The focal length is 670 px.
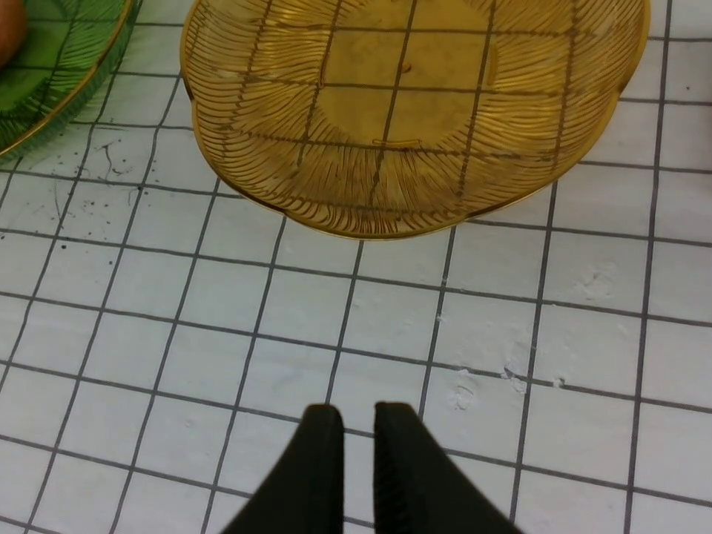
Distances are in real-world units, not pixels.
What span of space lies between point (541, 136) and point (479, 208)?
0.221 ft

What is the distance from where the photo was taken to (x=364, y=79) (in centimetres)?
40.8

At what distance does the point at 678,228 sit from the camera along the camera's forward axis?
341mm

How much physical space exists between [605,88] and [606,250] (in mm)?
81

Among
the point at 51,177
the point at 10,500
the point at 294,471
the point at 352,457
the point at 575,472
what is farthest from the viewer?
the point at 51,177

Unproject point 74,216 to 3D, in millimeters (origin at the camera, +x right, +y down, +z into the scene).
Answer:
(-175, -32, 416)

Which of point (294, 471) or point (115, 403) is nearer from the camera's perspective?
point (294, 471)

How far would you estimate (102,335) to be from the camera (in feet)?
1.253

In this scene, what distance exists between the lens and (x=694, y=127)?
35.8 centimetres

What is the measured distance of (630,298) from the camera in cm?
33.3

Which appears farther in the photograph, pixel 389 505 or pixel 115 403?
pixel 115 403

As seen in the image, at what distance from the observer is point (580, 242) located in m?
0.348

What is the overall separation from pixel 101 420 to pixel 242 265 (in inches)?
4.51

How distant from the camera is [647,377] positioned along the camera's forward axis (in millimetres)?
319

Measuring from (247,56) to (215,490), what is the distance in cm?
25.9

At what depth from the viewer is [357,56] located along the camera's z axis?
1.362ft

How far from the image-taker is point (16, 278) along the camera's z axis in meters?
0.407

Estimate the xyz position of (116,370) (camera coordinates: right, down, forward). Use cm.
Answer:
(-13.4, 5.8, 37.2)

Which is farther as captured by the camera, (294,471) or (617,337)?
(617,337)

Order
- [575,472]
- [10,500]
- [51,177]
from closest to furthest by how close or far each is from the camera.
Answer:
[575,472]
[10,500]
[51,177]

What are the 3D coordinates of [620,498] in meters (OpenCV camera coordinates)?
(0.117, 0.103, 0.303)

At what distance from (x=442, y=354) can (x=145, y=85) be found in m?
0.265

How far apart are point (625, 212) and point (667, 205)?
0.77 inches
